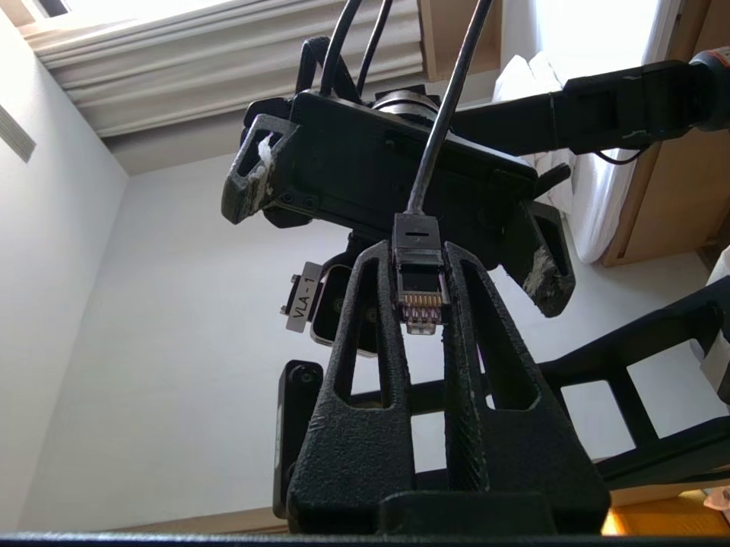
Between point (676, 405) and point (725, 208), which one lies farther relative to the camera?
point (725, 208)

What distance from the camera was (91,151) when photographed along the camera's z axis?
260.9 cm

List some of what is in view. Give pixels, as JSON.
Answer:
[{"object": "ethernet cable", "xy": [421, 276]}]

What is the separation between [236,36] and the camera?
7.854 ft

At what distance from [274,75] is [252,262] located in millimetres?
1003

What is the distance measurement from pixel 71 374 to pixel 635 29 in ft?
7.717

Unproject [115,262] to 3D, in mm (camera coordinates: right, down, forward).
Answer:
(-1240, -54, 2485)

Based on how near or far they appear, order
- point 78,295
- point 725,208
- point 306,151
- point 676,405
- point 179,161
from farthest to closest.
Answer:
point 179,161
point 78,295
point 725,208
point 676,405
point 306,151

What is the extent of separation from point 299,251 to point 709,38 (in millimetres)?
1627

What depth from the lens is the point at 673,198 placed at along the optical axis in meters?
1.626

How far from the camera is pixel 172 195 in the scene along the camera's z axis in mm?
2703

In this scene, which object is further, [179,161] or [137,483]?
[179,161]

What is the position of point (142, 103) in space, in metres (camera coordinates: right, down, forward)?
(-1.167, -0.892, 2.615)

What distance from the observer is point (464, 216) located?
213 millimetres

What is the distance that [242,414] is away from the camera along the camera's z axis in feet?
5.980

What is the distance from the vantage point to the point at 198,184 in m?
2.706

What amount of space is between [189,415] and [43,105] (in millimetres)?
1658

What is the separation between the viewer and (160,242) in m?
2.494
